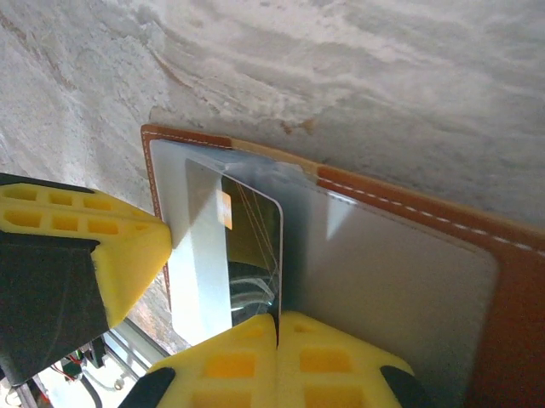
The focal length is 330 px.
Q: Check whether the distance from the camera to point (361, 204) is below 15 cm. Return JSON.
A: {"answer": true}
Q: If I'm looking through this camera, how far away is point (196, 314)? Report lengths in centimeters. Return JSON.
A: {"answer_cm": 14.6}
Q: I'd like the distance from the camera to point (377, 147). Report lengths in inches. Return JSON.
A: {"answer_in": 3.4}
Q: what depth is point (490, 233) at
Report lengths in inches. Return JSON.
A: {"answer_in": 2.6}
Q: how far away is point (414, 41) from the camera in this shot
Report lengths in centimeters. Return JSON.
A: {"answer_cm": 7.2}
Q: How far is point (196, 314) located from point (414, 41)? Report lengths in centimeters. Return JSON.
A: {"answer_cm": 12.9}
